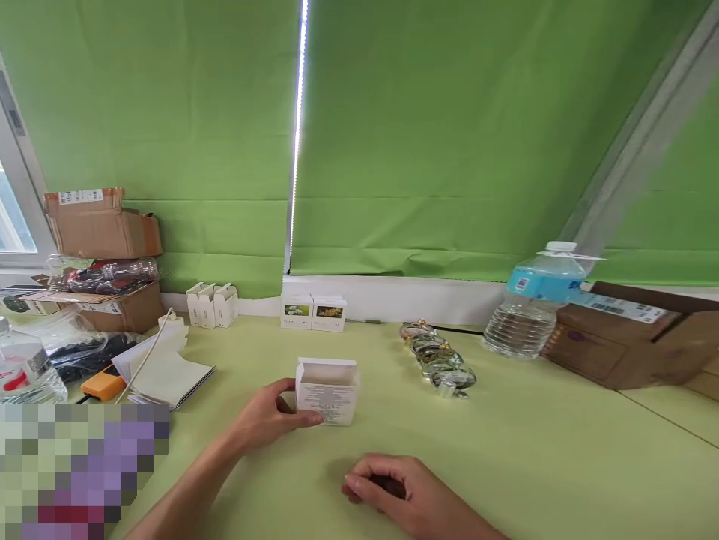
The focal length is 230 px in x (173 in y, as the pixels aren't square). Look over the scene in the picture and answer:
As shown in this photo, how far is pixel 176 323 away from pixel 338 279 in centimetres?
42.9

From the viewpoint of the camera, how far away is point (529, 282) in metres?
0.605

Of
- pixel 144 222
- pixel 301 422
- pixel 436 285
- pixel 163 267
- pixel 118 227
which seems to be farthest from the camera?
pixel 436 285

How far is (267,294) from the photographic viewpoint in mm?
599

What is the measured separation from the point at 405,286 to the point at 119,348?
70.4 centimetres

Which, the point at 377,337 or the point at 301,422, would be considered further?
the point at 377,337

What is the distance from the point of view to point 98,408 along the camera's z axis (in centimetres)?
27.0

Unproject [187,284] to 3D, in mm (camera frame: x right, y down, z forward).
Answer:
(-457, 57, 535)

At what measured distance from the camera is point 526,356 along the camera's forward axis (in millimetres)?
704

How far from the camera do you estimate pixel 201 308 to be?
0.492 metres

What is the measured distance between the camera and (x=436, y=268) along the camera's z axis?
817 mm

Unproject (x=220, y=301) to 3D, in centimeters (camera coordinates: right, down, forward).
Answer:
(-32.7, 10.6, 50.7)

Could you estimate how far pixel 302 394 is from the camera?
327 mm

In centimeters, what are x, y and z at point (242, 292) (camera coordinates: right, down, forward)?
(-30.3, 8.4, 58.0)

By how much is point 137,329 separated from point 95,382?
193 millimetres

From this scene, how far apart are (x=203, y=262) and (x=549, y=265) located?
2.413ft

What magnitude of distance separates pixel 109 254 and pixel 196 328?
328 millimetres

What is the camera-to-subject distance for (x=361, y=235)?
72.5cm

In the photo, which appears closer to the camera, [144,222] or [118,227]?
[118,227]

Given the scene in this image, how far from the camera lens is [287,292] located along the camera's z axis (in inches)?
23.85

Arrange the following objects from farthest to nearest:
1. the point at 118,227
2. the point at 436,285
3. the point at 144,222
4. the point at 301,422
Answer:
the point at 436,285
the point at 144,222
the point at 118,227
the point at 301,422

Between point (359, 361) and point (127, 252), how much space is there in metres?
0.619
